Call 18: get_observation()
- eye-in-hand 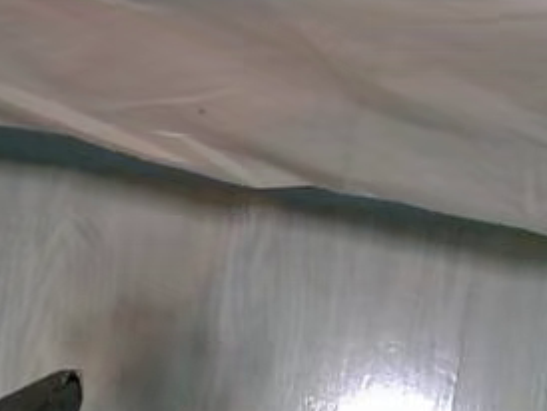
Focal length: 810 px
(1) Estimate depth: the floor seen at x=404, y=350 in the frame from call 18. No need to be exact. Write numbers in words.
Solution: Twenty-seven inches.
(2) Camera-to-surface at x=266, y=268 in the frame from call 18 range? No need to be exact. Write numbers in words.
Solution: Twenty-seven inches.
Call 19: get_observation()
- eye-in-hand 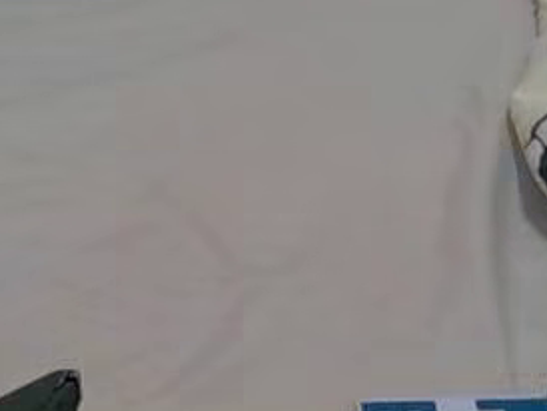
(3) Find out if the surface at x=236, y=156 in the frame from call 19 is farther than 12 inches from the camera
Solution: Yep.
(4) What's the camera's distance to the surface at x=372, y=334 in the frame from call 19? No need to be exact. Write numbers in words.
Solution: Nineteen inches.
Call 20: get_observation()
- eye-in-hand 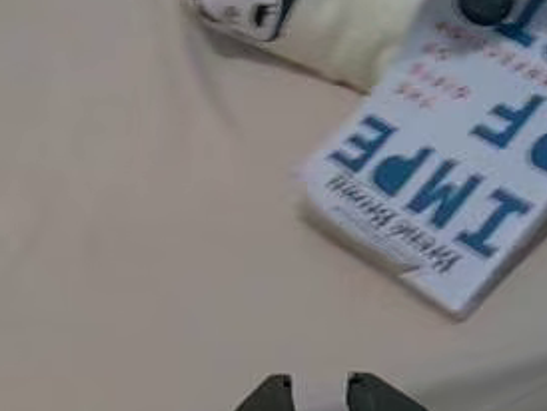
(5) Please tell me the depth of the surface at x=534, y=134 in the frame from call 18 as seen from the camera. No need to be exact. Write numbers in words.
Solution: Seventeen inches.
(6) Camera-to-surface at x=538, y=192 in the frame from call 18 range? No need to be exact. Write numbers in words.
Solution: Eighteen inches.
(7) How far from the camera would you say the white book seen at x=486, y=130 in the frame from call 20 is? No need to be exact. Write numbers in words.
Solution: Twenty inches.
